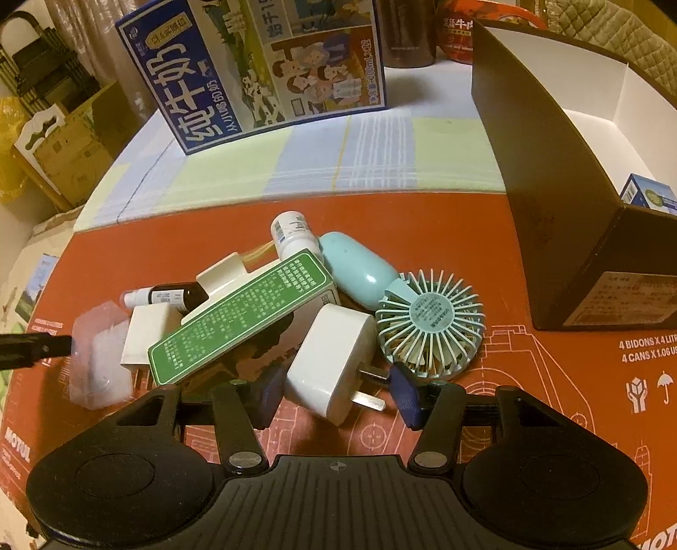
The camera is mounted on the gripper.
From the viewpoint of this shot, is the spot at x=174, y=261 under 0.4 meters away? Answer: yes
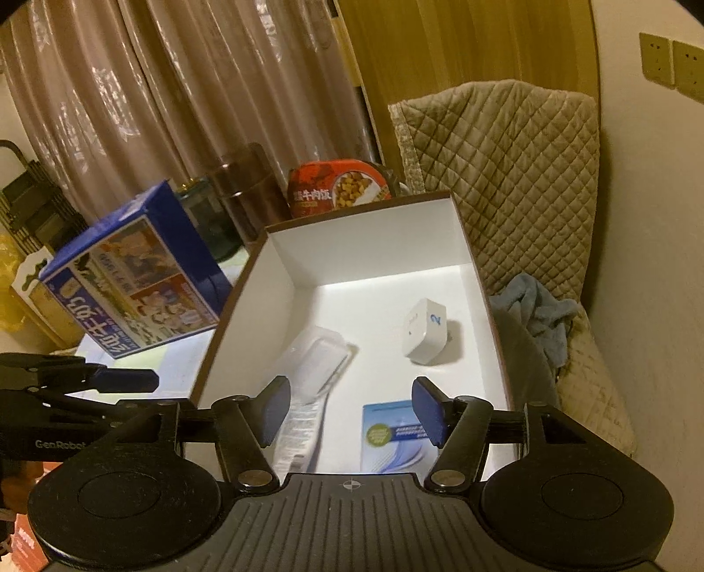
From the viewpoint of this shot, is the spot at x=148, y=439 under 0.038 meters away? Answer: no
